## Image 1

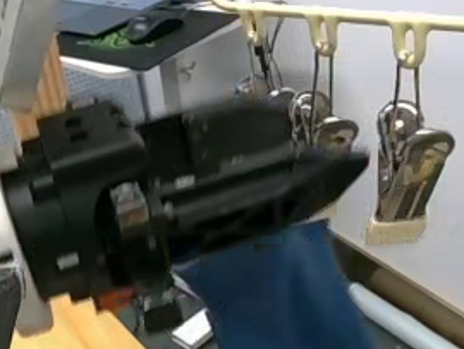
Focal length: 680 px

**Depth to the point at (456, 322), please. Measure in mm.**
1258

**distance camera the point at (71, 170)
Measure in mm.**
192

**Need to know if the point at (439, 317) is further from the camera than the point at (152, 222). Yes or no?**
yes

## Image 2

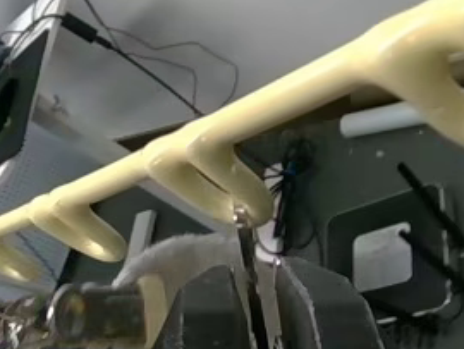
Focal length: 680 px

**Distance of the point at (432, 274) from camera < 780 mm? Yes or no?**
no

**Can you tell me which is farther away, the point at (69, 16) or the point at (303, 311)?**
point at (69, 16)

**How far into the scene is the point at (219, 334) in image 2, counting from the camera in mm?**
74

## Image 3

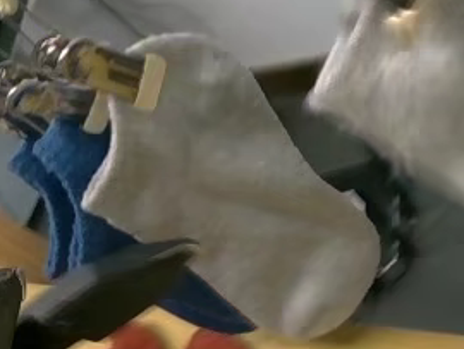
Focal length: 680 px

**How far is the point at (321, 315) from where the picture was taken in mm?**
365

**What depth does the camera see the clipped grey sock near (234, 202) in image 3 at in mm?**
310

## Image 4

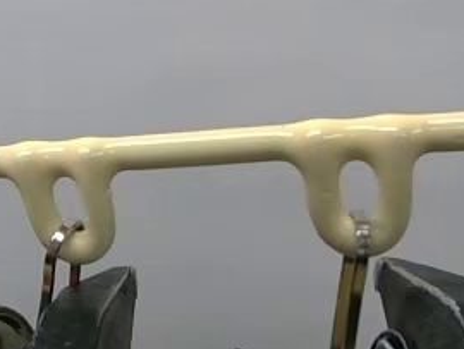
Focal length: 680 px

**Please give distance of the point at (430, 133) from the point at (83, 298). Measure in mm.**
55

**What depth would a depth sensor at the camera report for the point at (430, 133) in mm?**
101

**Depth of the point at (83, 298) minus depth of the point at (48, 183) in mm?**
-28

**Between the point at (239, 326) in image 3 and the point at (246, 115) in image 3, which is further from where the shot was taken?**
point at (239, 326) in image 3

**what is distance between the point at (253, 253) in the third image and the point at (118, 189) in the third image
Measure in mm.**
94

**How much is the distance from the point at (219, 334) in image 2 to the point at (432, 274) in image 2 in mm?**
1000

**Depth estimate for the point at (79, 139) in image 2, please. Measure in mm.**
1160

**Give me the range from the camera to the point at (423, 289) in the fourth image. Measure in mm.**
89

